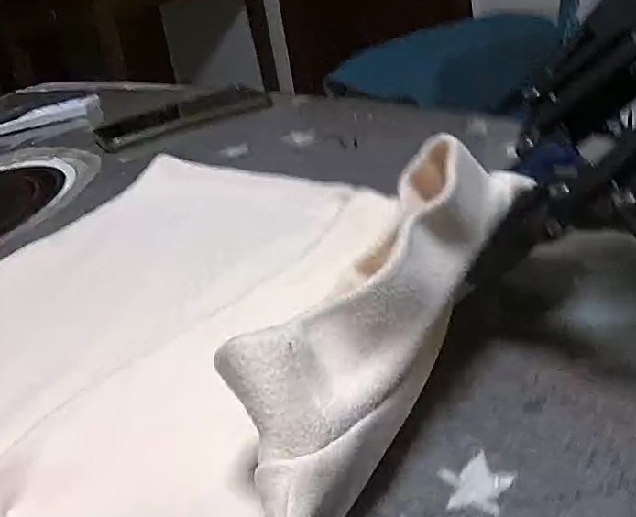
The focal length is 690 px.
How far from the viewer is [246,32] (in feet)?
9.29

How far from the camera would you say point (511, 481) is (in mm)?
197

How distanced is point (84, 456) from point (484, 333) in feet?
0.53

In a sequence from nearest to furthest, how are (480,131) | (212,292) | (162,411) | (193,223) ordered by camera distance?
(162,411) < (212,292) < (193,223) < (480,131)

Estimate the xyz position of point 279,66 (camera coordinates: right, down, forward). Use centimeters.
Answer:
(-15.5, -81.6, 280.2)

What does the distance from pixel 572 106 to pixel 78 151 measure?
50.2 cm

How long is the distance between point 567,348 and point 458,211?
0.09 metres

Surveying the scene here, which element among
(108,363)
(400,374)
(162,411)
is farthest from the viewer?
(108,363)

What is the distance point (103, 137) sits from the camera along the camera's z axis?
0.61 m

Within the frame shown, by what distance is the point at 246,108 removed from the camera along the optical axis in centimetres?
63.7

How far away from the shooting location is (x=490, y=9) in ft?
6.62

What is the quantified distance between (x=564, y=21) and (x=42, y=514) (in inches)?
70.15

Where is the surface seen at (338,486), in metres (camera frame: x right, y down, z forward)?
(0.005, 0.057, 0.163)

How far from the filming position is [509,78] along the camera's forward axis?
5.028 ft

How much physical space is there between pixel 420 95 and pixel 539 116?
112.7 centimetres

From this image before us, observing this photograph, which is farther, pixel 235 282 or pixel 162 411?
pixel 235 282

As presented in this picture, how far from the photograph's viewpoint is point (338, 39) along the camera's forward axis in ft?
8.81

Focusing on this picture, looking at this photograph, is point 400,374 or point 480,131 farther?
point 480,131

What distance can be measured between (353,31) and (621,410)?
8.699 ft

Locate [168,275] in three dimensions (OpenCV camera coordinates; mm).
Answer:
(-75, 8, 340)

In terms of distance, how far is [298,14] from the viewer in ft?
8.48

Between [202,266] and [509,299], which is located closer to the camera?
[509,299]

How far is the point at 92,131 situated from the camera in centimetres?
68.9
